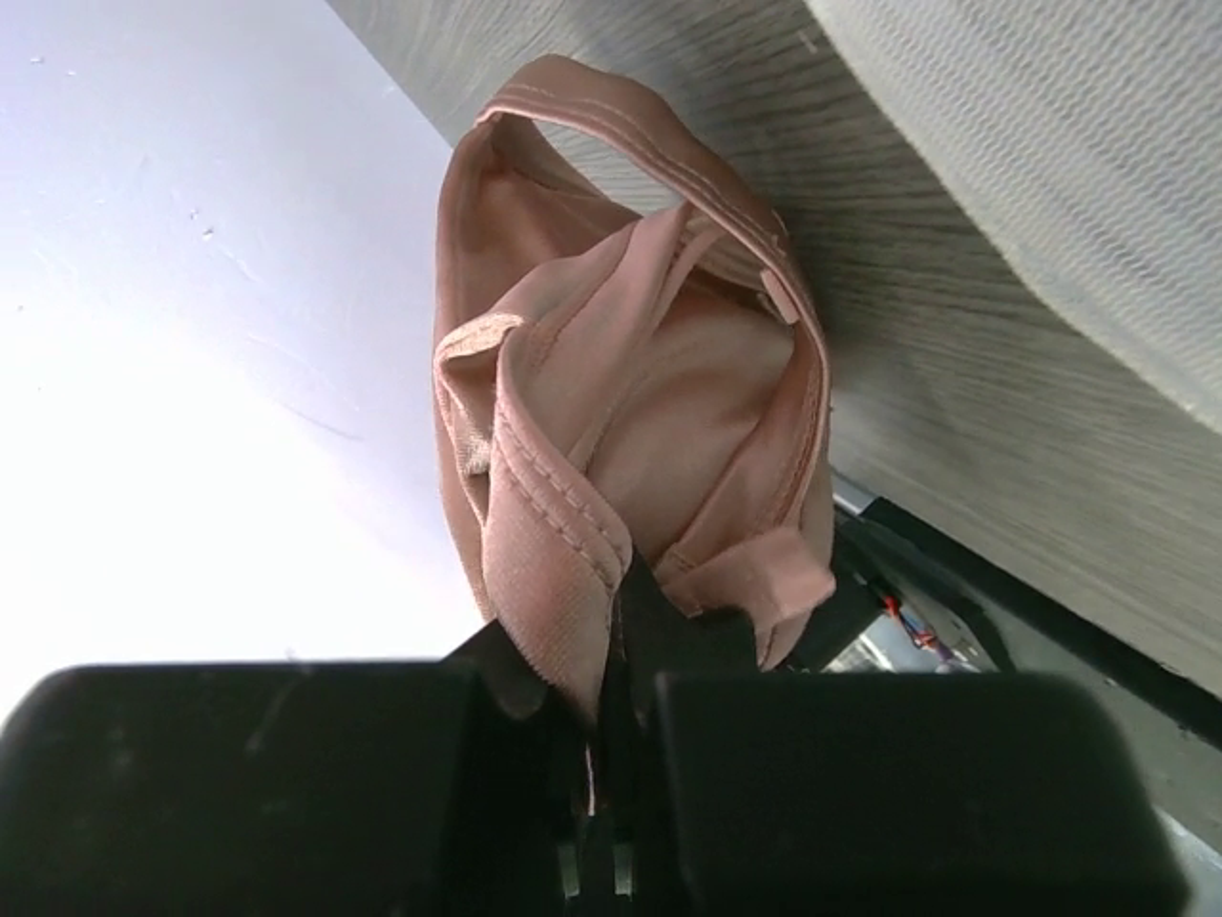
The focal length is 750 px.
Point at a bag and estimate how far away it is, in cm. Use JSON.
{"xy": [631, 362], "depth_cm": 12.8}
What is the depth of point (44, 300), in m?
0.507
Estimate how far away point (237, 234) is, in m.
0.524
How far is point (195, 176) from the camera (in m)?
0.504
